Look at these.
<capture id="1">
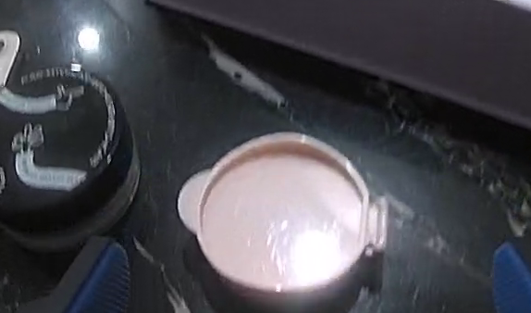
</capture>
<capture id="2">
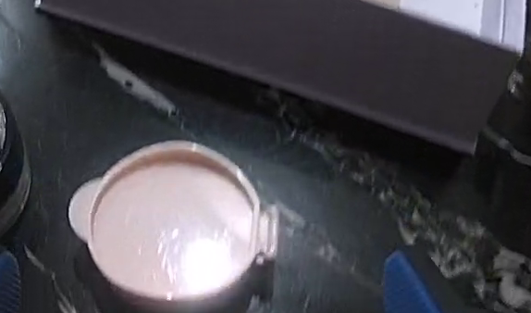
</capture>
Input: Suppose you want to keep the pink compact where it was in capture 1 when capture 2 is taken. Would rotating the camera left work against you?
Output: no
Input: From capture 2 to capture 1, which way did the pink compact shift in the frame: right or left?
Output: right
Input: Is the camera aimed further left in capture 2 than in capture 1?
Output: no
